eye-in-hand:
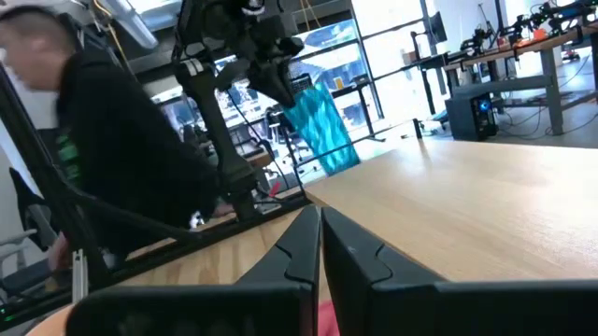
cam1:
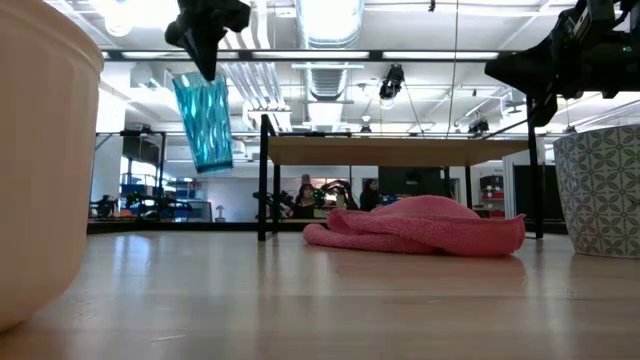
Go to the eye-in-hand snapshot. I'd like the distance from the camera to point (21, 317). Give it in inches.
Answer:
Maybe 26.3 inches.
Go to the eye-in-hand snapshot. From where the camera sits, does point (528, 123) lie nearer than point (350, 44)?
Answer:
yes
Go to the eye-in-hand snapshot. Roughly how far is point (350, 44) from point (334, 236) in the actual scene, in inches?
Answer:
I'd say 190.7 inches.
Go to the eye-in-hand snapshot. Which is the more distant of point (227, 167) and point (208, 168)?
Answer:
Point (208, 168) lies farther out.
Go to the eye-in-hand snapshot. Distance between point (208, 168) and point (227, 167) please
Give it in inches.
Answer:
Roughly 5.3 inches in a straight line.
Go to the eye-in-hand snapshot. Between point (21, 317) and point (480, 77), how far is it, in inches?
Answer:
Roughly 165.7 inches in a straight line.
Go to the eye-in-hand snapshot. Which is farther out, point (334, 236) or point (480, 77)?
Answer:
My answer is point (480, 77).
